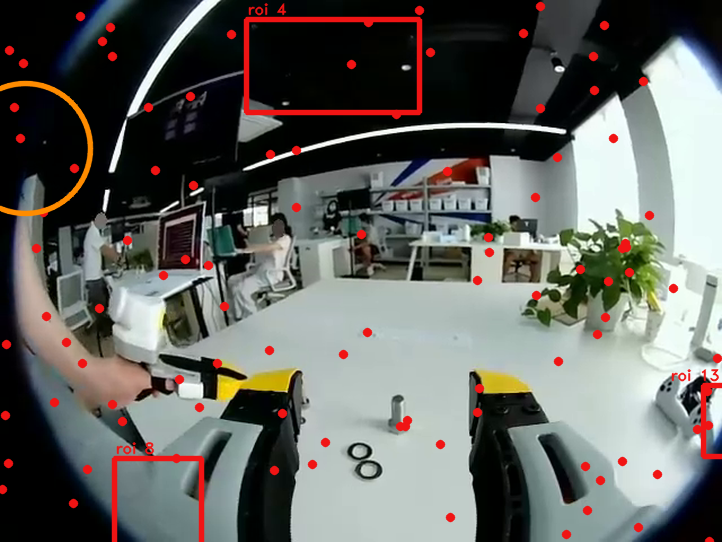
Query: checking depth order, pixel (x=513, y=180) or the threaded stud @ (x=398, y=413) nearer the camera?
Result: threaded stud @ (x=398, y=413)
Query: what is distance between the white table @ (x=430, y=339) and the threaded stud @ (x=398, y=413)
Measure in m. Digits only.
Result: 0.32
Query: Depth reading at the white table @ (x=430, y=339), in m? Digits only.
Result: 0.59
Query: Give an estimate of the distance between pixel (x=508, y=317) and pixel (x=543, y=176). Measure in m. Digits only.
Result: 4.25
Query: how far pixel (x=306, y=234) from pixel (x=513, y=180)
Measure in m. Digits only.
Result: 4.48
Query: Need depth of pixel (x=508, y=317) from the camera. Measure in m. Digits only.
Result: 0.67
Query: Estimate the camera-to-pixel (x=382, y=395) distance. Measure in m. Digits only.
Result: 0.38
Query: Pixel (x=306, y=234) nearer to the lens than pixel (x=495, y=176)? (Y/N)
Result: N
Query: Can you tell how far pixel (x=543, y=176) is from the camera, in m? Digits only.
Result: 3.36
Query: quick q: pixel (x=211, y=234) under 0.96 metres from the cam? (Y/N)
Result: N
